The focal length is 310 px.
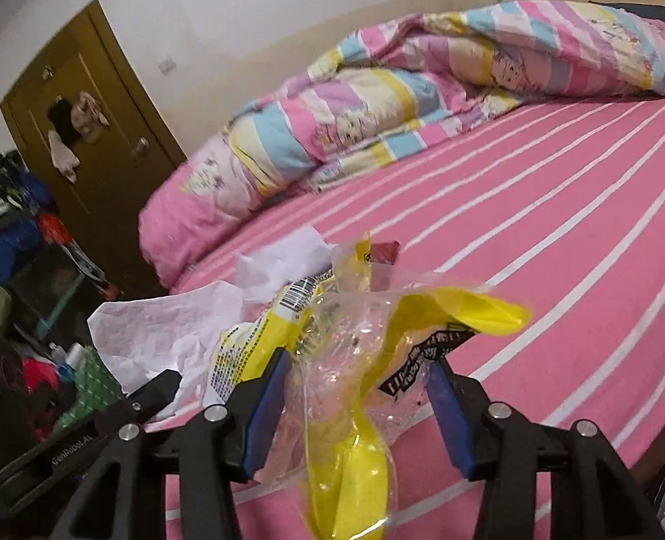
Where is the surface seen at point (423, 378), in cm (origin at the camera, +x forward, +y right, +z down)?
(11.0, 3.5, 4.2)

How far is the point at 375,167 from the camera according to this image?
0.586 m

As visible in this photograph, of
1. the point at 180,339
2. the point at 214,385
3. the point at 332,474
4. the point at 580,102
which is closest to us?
the point at 332,474

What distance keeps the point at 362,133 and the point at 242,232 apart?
0.336m

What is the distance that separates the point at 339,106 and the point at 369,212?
0.301 metres

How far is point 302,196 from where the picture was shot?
0.659m

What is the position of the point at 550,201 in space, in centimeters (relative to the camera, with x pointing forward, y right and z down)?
(29.5, 25.8, -8.5)

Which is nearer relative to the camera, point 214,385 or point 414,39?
point 214,385

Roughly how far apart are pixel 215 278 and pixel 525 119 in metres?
0.696

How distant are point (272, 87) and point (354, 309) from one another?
1.741 meters

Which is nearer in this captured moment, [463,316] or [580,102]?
[463,316]

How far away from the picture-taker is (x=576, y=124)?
399mm

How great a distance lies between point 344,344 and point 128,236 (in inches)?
75.67

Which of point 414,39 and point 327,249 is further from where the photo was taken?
point 414,39

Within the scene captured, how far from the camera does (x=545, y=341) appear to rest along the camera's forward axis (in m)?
0.192

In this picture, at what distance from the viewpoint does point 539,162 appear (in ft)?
1.201

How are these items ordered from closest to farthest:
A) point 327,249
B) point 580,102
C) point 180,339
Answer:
point 180,339 < point 327,249 < point 580,102

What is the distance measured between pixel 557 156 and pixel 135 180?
1836mm

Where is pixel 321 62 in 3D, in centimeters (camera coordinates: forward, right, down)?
(67.5, -3.8, -54.3)

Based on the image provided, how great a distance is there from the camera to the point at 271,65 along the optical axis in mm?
1410

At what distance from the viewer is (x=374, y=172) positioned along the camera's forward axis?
22.85 inches

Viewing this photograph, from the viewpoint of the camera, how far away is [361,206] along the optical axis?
0.497m
